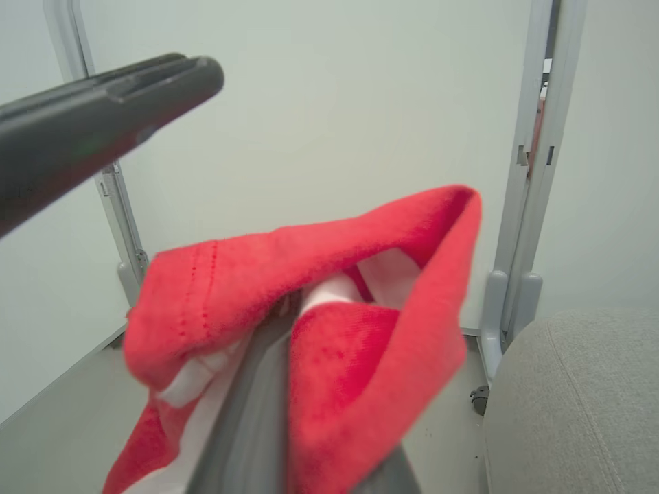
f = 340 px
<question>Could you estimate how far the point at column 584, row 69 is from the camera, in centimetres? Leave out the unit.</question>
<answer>60.0</answer>
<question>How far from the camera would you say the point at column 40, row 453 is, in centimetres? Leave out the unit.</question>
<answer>61.6</answer>
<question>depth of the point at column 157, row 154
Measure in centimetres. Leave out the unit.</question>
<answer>82.5</answer>
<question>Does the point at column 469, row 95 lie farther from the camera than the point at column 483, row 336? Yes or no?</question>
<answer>no</answer>
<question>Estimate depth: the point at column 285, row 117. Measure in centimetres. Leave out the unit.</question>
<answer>73.0</answer>
